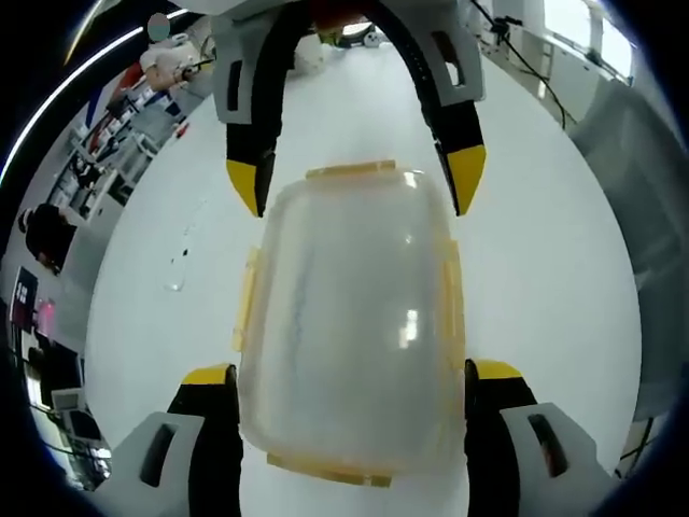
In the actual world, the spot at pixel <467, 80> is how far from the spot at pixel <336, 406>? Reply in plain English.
The estimated distance from the spot at pixel <336, 406> to the spot at pixel <467, 80> is 7.8in.

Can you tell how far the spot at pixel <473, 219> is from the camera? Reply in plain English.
By my estimate, the spot at pixel <473, 219> is 7.4in from the camera.

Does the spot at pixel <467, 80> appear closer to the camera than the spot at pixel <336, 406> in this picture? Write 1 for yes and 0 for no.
1

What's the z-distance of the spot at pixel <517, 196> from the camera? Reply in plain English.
The camera sees the spot at pixel <517, 196> at a depth of 7.3in.

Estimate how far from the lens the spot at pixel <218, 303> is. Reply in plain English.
The spot at pixel <218, 303> has a depth from the camera of 8.4in.

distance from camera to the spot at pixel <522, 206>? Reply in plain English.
The z-distance from the camera to the spot at pixel <522, 206> is 7.0in.

